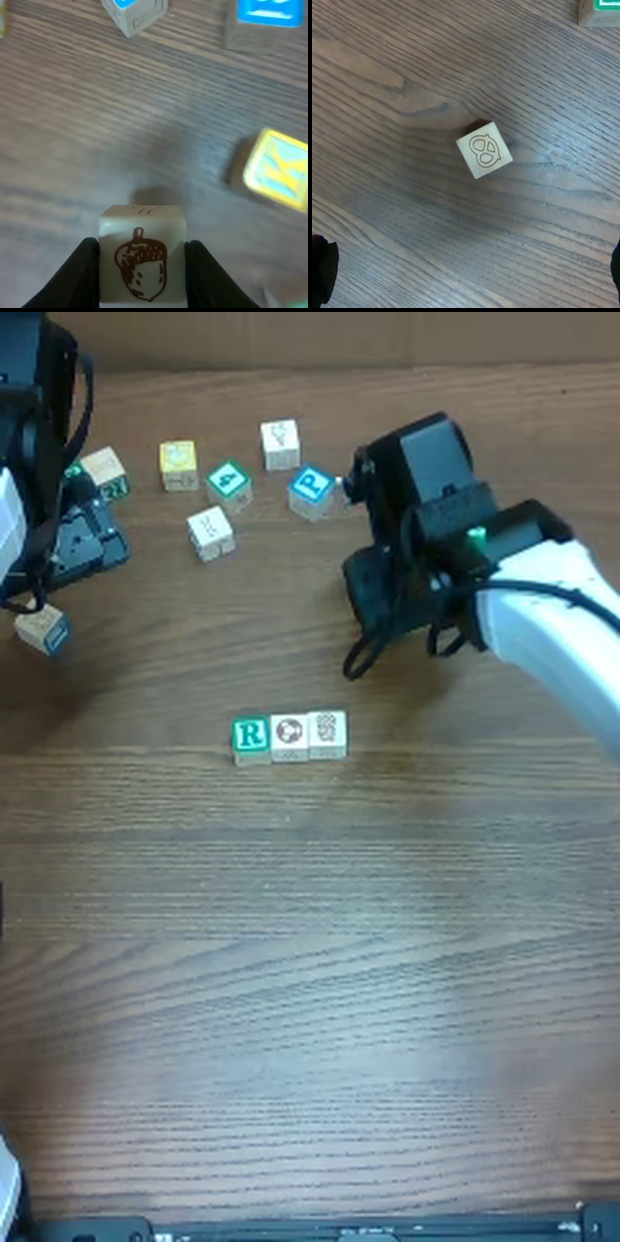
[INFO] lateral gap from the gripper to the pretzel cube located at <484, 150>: Right by 1.4 cm.
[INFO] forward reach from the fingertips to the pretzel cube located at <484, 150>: 10.2 cm.
